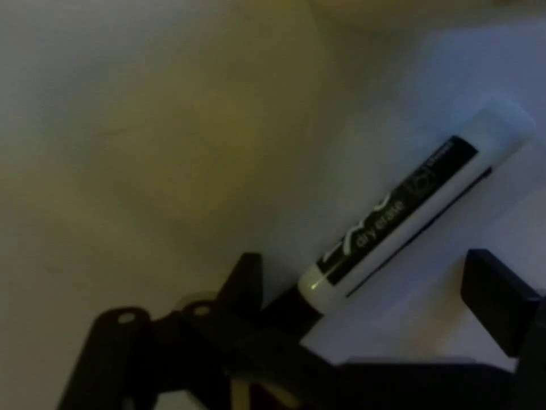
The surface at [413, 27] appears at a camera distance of 14cm.
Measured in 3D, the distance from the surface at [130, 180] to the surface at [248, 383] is 8cm.
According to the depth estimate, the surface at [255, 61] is 14cm from the camera.
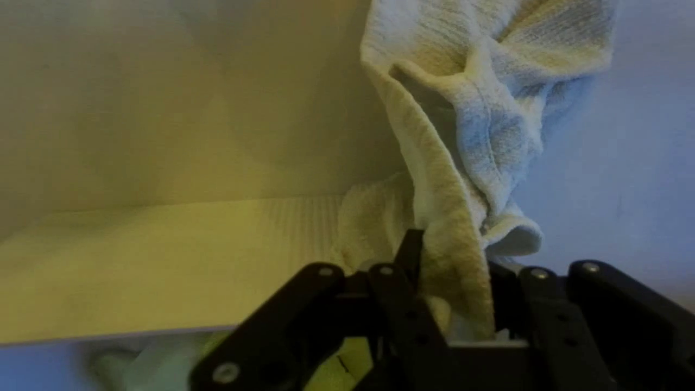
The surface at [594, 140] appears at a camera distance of 34cm.
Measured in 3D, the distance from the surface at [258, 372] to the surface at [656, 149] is 40cm.
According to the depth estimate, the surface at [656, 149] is 35cm from the camera.
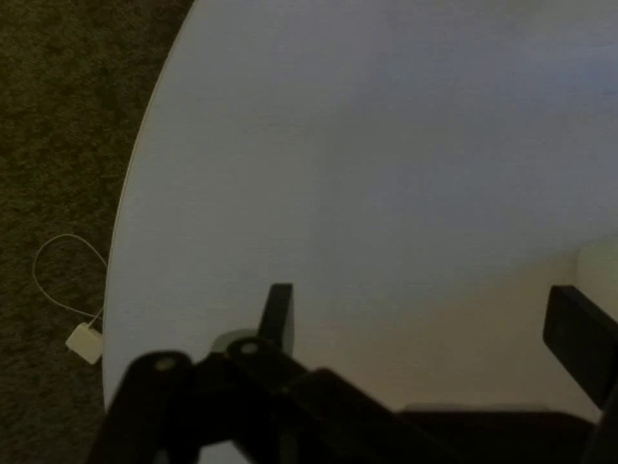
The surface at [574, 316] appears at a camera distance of 14cm.
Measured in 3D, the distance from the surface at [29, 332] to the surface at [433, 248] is 129cm.
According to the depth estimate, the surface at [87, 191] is 123cm from the camera.
